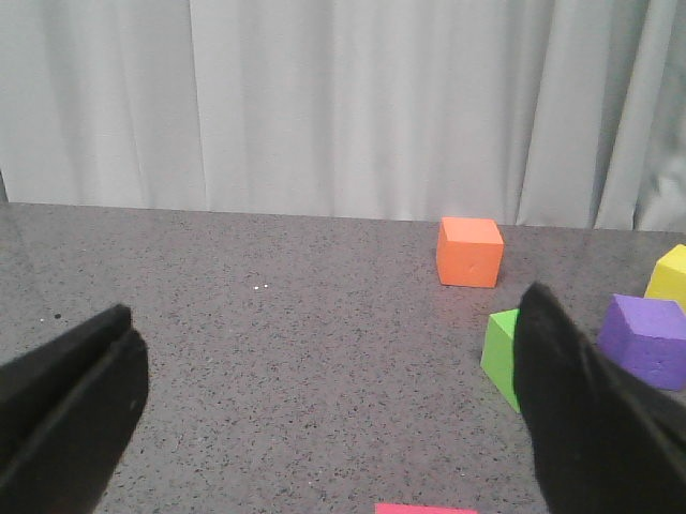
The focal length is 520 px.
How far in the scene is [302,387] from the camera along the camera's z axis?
470mm

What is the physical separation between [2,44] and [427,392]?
2.178ft

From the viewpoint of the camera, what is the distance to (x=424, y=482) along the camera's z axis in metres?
0.392

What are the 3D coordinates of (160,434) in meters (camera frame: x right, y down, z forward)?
(-0.147, 0.160, 0.423)

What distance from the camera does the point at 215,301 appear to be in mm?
576

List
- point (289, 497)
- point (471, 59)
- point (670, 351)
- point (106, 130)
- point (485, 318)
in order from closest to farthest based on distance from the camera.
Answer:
point (289, 497), point (670, 351), point (485, 318), point (471, 59), point (106, 130)

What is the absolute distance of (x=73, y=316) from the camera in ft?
1.799

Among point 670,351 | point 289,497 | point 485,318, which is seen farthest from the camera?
point 485,318

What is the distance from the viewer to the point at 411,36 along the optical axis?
0.650 m

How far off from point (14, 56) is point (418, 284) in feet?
1.921

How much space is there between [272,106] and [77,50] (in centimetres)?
25.2

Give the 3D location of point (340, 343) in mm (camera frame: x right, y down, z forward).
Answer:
(-4, 109, 523)

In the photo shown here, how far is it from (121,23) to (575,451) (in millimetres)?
705

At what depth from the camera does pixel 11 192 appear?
2.517 feet

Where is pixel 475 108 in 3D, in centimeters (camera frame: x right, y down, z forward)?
(17.0, -16.1, 68.2)

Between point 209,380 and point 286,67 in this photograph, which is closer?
point 209,380

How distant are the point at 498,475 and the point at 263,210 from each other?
1.588ft

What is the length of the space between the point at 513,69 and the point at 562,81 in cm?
5.9

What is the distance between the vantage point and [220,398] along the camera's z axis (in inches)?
17.97

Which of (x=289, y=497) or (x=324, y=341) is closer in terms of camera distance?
(x=289, y=497)

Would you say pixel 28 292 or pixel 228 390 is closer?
pixel 228 390

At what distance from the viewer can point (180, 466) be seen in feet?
1.305

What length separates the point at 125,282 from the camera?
603mm
